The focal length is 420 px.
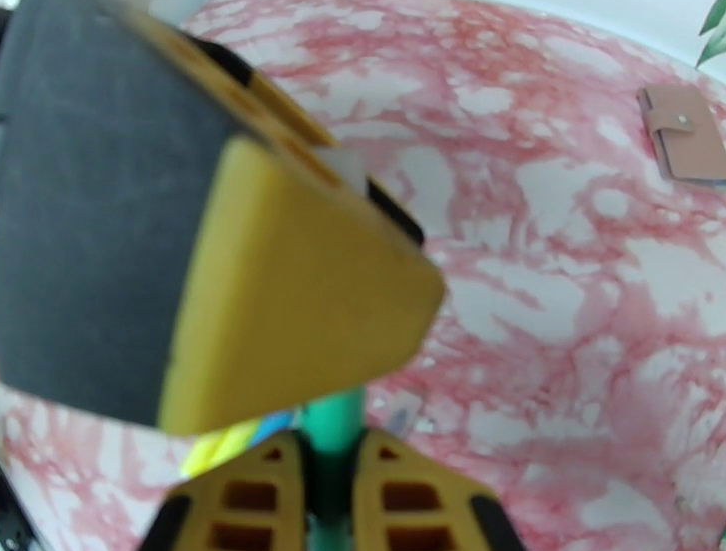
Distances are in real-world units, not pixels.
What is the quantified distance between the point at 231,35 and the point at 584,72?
1.370 feet

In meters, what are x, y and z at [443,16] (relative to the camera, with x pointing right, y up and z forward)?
(0.090, 0.273, 0.374)

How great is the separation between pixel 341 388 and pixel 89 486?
1.028 feet

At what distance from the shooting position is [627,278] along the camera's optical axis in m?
0.227

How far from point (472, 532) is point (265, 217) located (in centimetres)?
5.5

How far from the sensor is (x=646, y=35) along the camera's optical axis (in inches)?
12.41

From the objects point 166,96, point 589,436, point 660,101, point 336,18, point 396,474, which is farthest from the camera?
point 336,18

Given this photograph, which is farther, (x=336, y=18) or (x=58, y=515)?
(x=336, y=18)

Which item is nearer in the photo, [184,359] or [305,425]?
[184,359]

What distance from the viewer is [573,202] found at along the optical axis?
10.14 inches

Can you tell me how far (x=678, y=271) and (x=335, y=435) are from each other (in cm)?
26.2

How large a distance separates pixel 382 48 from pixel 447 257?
0.779 feet

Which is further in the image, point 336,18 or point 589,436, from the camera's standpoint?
point 336,18

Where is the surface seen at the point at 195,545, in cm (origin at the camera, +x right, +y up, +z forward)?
(-2.4, -4.2, 4.9)

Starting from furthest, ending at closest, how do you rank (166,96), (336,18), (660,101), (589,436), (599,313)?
(336,18), (660,101), (599,313), (589,436), (166,96)

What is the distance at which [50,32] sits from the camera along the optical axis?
27 mm

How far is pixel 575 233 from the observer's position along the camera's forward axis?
24.8 centimetres

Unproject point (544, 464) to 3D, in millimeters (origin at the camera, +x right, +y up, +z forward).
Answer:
(102, -106, 196)

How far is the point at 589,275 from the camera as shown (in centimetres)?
23.4

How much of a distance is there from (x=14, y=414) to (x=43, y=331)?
1.366 feet

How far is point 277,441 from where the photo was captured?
82 mm

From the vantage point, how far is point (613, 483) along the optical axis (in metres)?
0.179

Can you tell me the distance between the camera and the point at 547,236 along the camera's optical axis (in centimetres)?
25.2
